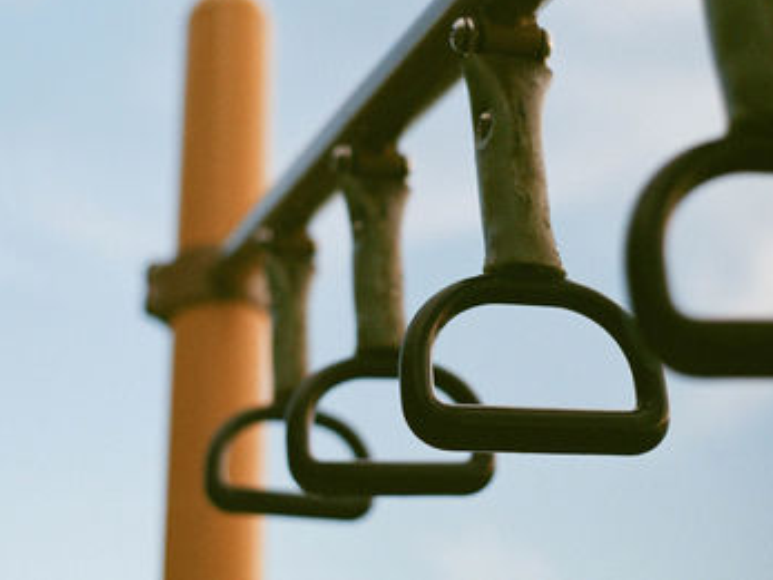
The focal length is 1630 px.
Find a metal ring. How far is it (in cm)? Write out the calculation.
Location: (531, 420)
Endpoints: (402, 355), (667, 402)
Apparent size = √((667 - 402)² + (402 - 355)²) = 269 px
Actual size ≈ 16.0 cm
Depth = focal length · actual size / apparent size = 1630 · 16.0 / 269 = 97.0 cm
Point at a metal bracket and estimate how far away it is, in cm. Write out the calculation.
Location: (201, 284)
Endpoints: (148, 286), (263, 279)
Apparent size = √((263 - 148)² + (286 - 279)²) = 115 px
Actual size ≈ 14.0 cm
Depth = focal length · actual size / apparent size = 1630 · 14.0 / 115 = 198.4 cm
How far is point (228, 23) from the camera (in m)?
2.065
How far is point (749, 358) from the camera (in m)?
0.743
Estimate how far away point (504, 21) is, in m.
1.139
